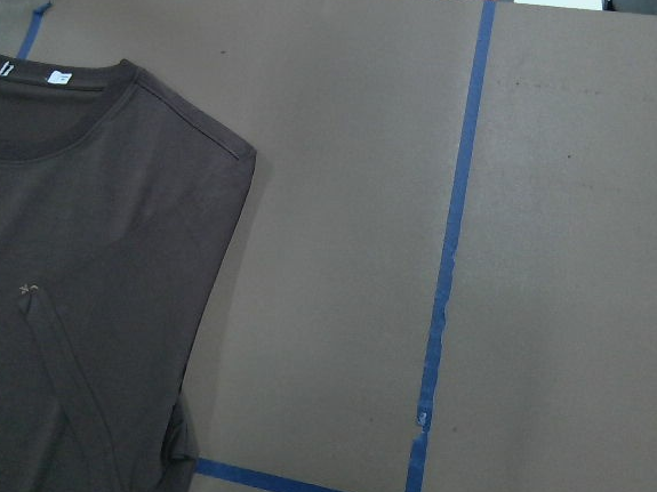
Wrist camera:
**Question:** Can you tell me which is farther away, pixel x=128, y=10 or pixel x=583, y=453? Answer in a sentence.
**Answer:** It's pixel x=128, y=10.

**Question:** Depth to pixel x=509, y=256, please. Tell me briefly.
**Answer:** About 37.6cm.

**Question:** What's the distance to pixel x=488, y=267 from the camera position? Tell me briefly.
**Answer:** About 37.5cm from the camera.

**Question:** What is the Euclidean distance between pixel x=222, y=303 and pixel x=128, y=10? Tell me briefly.
**Answer:** Approximately 29.2cm.

**Question:** How far from pixel x=82, y=163 is pixel x=583, y=453? Tell me briefly.
**Answer:** Roughly 42.7cm.

**Question:** Camera distance of pixel x=577, y=123? Tell me briefly.
**Answer:** Looks like 40.0cm.

**Question:** Please report the distance between the lens and pixel x=82, y=163. Tell me briefly.
**Answer:** Roughly 43.6cm.

**Question:** What's the z-distance of pixel x=222, y=303 from the camera? Answer in a sentence.
**Answer:** It's roughly 38.9cm from the lens.

